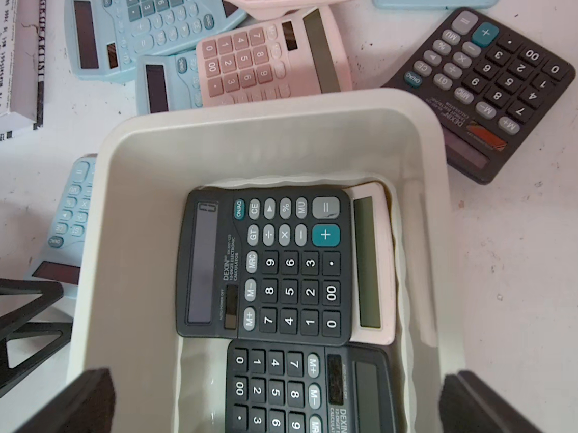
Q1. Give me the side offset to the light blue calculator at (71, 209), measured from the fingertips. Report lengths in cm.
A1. left: 23.9 centimetres

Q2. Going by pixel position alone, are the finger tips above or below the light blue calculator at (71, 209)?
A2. below

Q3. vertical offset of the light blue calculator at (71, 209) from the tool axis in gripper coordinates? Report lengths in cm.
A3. down: 9.5 centimetres

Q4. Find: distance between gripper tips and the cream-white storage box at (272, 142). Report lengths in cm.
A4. roughly 16.7 centimetres

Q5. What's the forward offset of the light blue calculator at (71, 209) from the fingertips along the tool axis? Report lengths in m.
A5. roughly 0.272 metres

